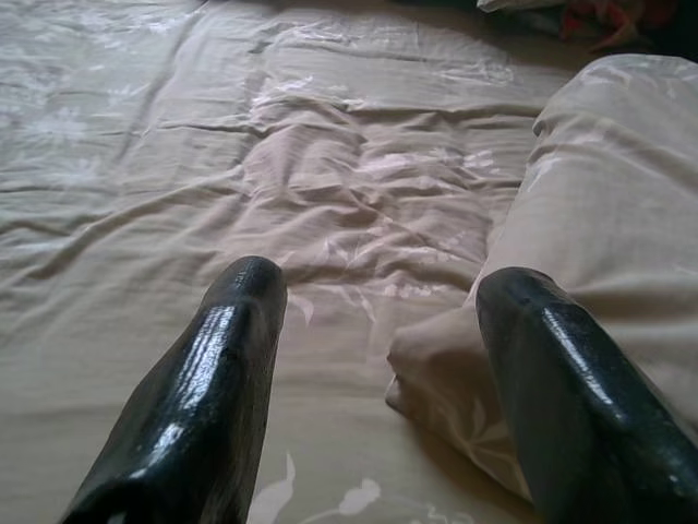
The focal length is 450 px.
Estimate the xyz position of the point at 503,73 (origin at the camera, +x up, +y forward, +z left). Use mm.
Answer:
(330, 753, -269)

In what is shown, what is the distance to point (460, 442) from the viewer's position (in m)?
0.297

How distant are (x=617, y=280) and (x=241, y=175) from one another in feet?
1.302

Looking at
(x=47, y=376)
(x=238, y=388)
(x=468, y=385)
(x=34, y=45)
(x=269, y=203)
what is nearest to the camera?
(x=238, y=388)

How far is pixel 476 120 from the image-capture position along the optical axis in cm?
64.4

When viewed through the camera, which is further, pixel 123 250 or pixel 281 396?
pixel 123 250

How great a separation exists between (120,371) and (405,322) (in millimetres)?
235

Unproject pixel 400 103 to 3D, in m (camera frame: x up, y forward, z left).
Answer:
(0.243, 0.660, -0.079)

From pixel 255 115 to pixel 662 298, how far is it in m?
0.520

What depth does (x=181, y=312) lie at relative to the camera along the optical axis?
378mm

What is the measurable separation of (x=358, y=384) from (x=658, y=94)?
47.9 cm

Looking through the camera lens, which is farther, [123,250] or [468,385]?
[123,250]

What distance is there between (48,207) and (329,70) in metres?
0.462

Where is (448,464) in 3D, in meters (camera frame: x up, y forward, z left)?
(-0.142, 0.307, -0.070)

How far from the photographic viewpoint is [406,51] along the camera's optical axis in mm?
778

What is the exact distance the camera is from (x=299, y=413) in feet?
1.069

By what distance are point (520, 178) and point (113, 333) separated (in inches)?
19.39

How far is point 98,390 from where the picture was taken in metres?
0.326

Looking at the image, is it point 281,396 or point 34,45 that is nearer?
point 281,396

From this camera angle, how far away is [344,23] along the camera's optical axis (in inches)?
32.92

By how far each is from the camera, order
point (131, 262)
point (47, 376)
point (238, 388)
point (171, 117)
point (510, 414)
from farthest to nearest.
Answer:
point (171, 117) → point (131, 262) → point (47, 376) → point (510, 414) → point (238, 388)

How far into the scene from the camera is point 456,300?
0.413 meters

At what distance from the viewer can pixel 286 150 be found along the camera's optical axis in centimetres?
55.5
